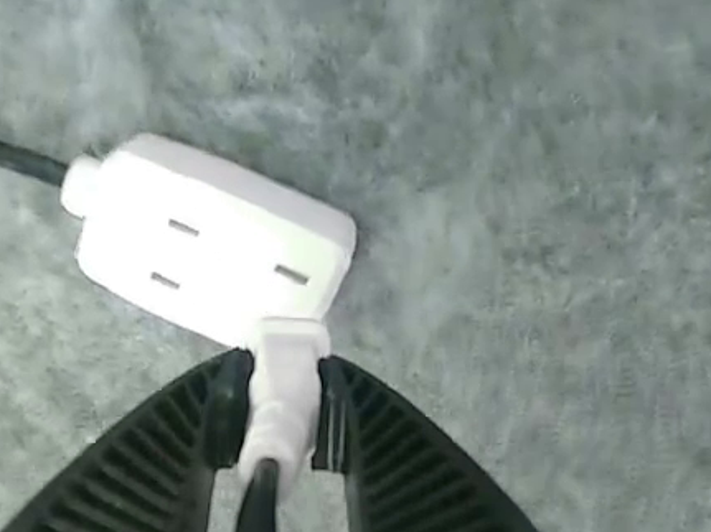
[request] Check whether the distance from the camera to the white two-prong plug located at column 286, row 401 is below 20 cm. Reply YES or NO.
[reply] YES
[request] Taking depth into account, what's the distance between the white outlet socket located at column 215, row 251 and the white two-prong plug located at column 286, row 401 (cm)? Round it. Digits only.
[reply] 4
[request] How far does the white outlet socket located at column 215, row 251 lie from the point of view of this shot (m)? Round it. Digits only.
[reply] 0.14
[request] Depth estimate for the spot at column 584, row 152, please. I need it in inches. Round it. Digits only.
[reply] 6
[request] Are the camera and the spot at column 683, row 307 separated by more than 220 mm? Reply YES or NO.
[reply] NO
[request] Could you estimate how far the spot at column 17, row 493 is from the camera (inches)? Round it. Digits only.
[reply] 7
